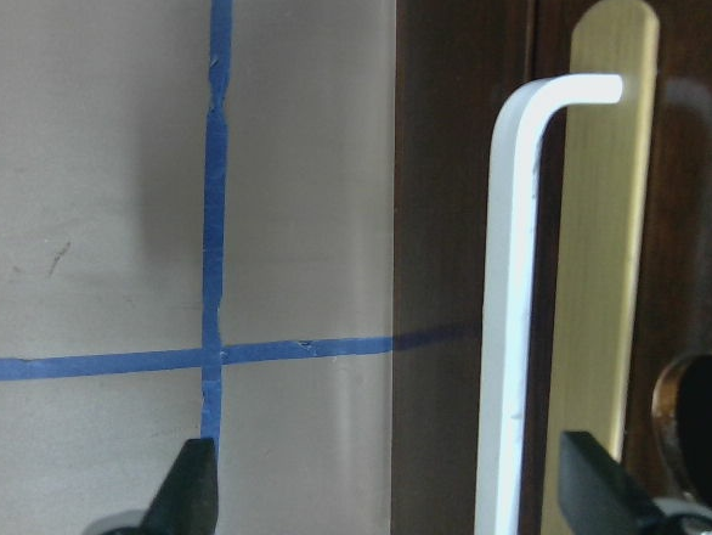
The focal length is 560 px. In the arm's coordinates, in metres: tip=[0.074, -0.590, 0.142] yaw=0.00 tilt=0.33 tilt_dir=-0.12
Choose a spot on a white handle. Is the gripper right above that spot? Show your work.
White handle: pixel (529, 108)
Spot straight below the gripper: (275, 315)
Gap right in the image: about 0.033 m
Gap up in the image: about 0.093 m
Image right, in the arm's axes = (cos(yaw), sin(yaw)) = (cos(0.00), sin(0.00)) = (1.000, 0.000)
Image up, in the arm's axes = (-sin(yaw), cos(yaw)) = (0.000, 1.000)
Move = gap right * image right + gap up * image up = 0.033 * (1.000, 0.000) + 0.093 * (0.000, 1.000) = (0.033, 0.093) m
Goal = tip + move = (0.074, -0.590) + (0.033, 0.093) = (0.107, -0.497) m
Length of the move = sqrt(0.033^2 + 0.093^2) = 0.099 m
Lined up (within 0.02 m)? 0.099 >= 0.02, so no
